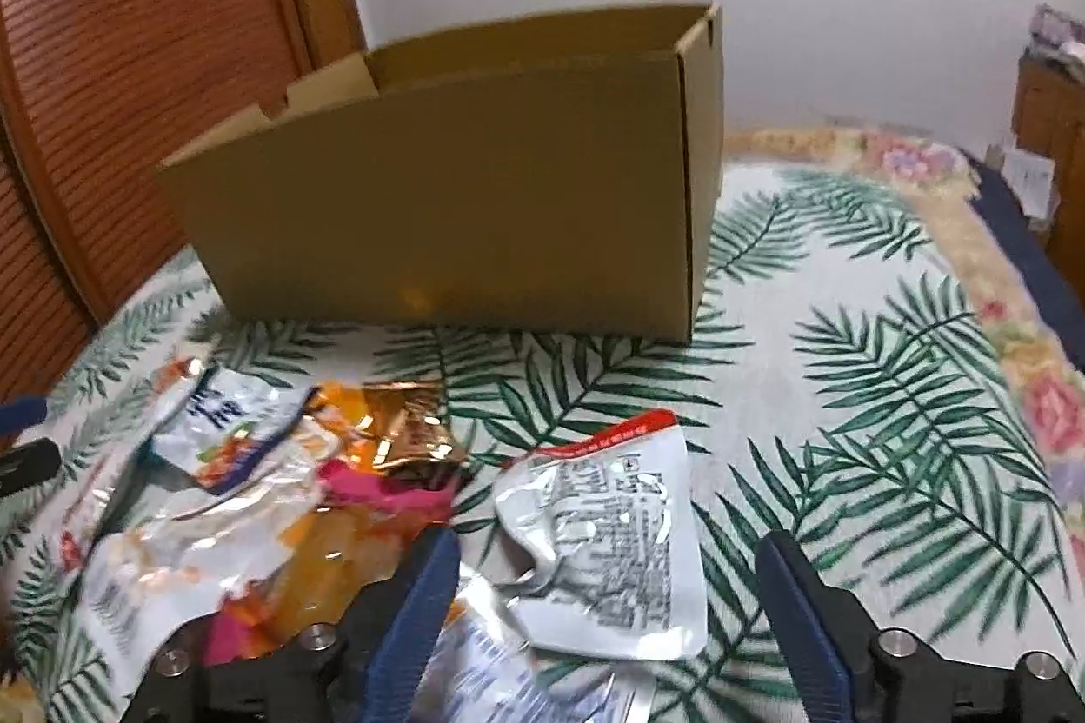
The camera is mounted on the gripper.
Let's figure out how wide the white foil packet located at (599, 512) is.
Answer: 5.2 centimeters.
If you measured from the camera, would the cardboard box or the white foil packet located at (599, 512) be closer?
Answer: The white foil packet.
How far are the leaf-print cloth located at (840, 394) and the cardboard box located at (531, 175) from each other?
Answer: 14.7 centimeters.
